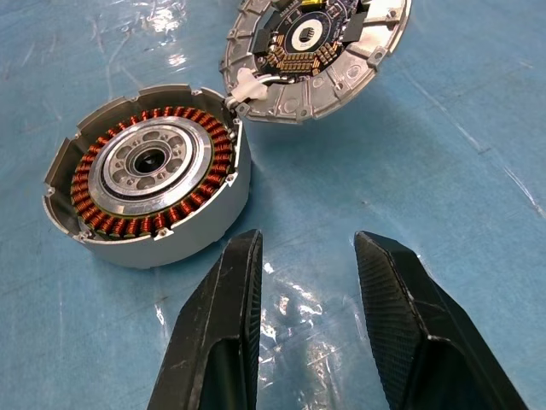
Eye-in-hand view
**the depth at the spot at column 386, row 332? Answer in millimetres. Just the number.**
76

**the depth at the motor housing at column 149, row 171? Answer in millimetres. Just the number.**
155

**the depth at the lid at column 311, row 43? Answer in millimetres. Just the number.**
146

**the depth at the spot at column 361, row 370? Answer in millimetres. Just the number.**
120

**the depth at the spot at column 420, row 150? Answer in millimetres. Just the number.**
170

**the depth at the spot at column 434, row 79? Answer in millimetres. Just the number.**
198

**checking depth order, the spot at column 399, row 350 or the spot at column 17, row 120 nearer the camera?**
spot at column 399, row 350

